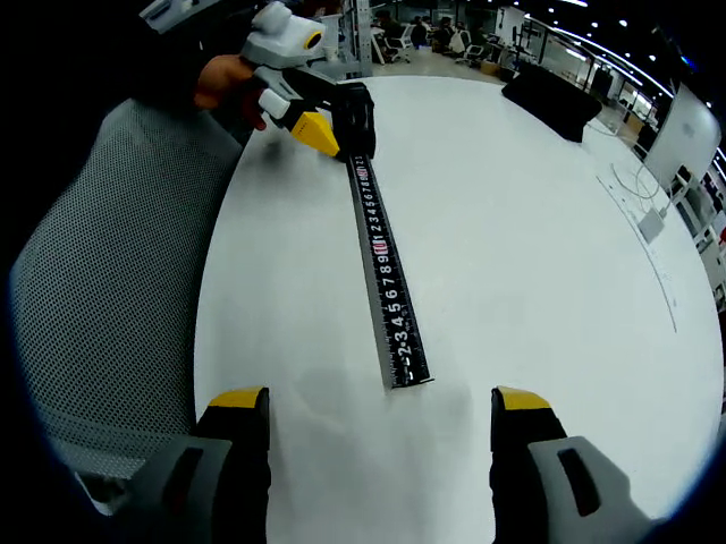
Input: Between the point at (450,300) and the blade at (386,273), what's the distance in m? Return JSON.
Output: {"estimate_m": 0.052}
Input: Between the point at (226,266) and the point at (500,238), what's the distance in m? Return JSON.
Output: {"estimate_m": 0.254}
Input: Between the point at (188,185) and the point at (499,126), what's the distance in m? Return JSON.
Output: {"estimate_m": 0.474}
